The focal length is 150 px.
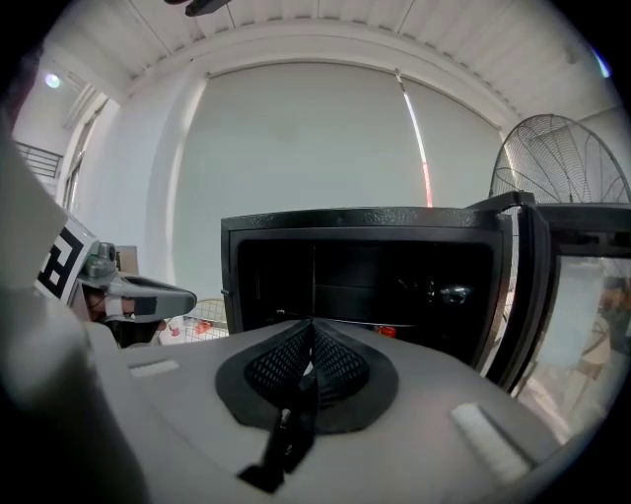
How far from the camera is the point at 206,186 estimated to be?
791mm

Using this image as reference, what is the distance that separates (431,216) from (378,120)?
1.099 meters

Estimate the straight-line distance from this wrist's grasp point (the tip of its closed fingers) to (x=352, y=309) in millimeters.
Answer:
404

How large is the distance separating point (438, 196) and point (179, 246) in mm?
1756

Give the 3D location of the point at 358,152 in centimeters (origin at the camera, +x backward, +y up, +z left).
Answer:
(-79.1, 57.3, -27.7)

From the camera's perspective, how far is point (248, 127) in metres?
0.773

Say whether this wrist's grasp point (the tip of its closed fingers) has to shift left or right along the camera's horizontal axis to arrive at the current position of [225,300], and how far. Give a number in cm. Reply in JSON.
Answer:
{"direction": "left", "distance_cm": 13.0}

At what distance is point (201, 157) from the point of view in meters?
0.780

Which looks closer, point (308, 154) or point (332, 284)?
point (332, 284)

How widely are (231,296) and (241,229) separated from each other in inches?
4.03

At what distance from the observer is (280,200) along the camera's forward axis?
0.802 m

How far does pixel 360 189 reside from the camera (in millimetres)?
802

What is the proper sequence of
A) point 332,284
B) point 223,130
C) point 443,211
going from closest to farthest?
point 443,211 < point 332,284 < point 223,130

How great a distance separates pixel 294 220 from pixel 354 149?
879mm

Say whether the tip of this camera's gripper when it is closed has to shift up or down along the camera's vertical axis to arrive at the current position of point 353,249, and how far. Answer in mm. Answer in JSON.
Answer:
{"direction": "up", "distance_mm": 46}

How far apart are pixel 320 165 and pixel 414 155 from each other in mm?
648

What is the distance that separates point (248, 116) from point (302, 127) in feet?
1.269

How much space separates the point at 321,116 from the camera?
2.551 feet

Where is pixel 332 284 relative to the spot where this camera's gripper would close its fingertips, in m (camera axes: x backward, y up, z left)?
(-0.362, -0.068, -0.072)

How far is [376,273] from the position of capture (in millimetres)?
433

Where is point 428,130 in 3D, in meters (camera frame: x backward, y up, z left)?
(-0.782, 0.882, -0.873)

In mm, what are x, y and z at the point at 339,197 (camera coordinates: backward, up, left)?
(-804, 279, -152)

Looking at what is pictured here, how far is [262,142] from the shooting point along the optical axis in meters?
0.781

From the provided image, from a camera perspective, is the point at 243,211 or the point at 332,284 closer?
the point at 332,284

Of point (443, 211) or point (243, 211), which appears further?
point (243, 211)

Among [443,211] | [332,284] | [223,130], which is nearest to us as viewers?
[443,211]

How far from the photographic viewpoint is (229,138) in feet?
2.543
